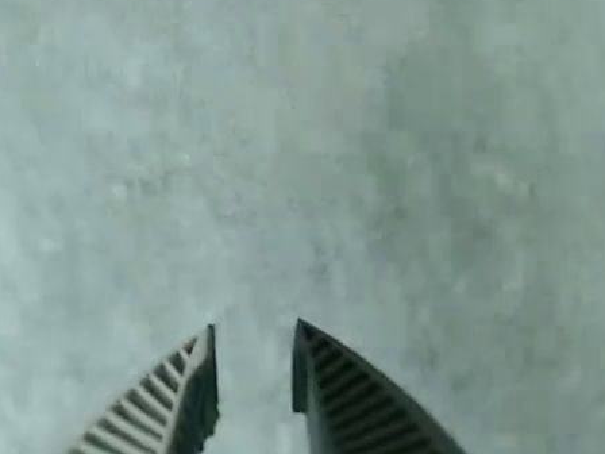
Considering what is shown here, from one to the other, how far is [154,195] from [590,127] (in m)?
0.170

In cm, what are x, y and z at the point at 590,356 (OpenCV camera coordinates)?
(10.4, 4.7, 22.4)

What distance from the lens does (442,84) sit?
245 mm

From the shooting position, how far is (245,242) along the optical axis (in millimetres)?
241

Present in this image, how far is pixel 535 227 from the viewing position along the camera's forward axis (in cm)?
23.3

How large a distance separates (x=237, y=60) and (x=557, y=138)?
0.422 ft

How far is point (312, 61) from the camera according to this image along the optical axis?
0.251 metres

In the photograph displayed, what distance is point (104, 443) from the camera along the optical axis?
3.52 inches

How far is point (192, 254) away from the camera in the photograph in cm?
24.2

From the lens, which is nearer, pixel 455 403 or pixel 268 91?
pixel 455 403

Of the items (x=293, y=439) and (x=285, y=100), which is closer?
(x=293, y=439)

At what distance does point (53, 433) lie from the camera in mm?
233

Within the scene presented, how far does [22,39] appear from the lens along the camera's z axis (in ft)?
0.864

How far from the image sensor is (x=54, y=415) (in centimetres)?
23.4

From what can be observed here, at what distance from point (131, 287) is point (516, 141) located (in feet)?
0.526

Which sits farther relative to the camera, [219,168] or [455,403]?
[219,168]

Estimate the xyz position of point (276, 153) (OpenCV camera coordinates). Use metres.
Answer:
(-0.011, -0.029, 0.246)

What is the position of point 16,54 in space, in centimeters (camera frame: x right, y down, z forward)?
(-12.3, -7.4, 26.2)

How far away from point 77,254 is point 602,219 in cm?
20.3

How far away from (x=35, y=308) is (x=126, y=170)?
0.067 meters

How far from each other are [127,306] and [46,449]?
0.064 m
